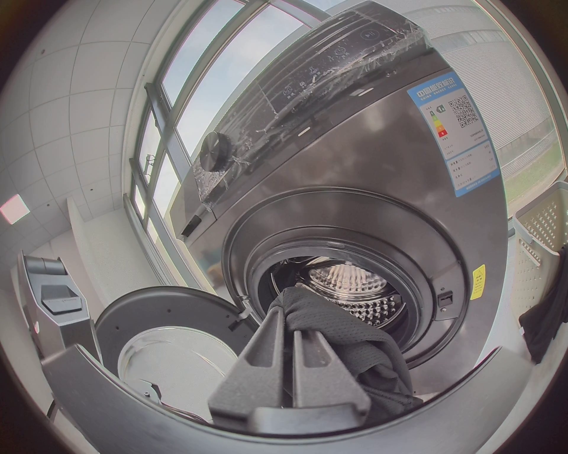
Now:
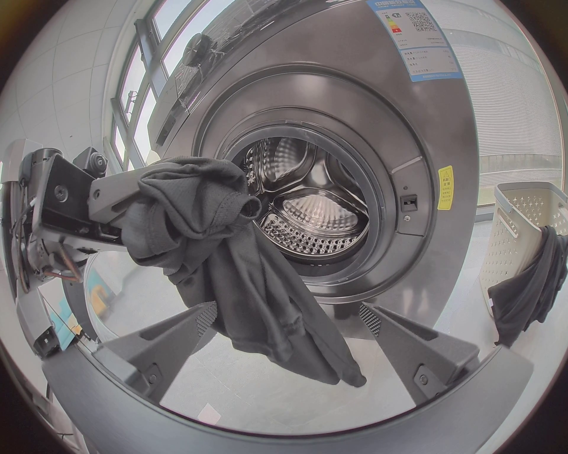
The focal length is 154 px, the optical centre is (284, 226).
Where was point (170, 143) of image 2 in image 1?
[197, 238]
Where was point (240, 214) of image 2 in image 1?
moved
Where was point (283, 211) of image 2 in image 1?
[310, 280]
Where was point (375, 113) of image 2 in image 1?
[416, 231]
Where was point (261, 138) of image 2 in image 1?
[298, 254]
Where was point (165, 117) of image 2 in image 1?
[189, 214]
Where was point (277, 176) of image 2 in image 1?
hidden
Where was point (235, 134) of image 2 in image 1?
[268, 245]
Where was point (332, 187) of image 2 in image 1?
hidden
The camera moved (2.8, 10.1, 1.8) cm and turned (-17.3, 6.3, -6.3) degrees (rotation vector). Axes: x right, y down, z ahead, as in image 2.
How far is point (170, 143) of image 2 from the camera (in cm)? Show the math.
In image 1: (197, 238)
Lens distortion: too large to triangulate
Depth ≈ 28.0 cm
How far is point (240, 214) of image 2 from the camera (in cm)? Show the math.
In image 1: it moved, so can't triangulate
Depth ≈ 9.7 cm
